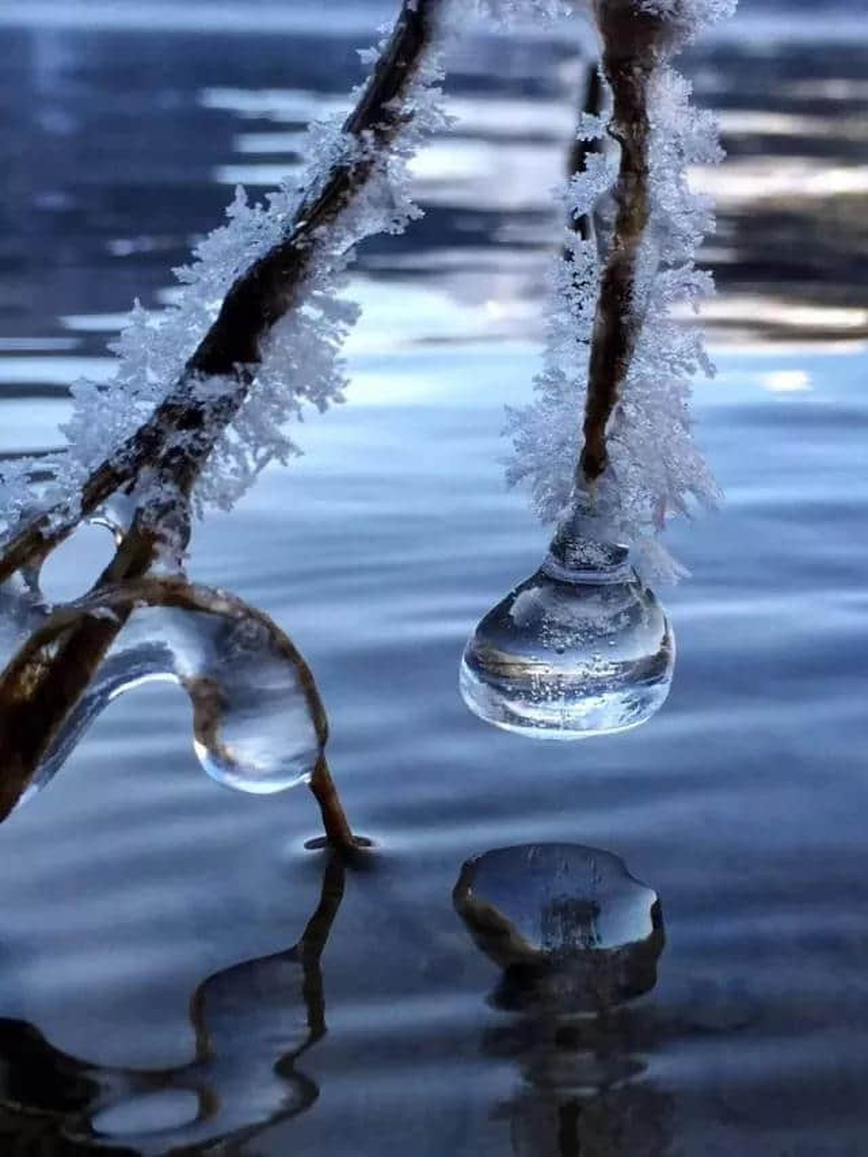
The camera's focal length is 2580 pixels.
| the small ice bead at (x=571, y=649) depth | 363 mm |
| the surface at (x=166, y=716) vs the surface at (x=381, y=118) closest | The surface at (x=381, y=118) |
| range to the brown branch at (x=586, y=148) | 373 mm |
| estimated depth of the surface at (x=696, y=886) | 388 mm |
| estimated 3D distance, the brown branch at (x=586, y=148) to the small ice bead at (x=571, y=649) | 73 mm |
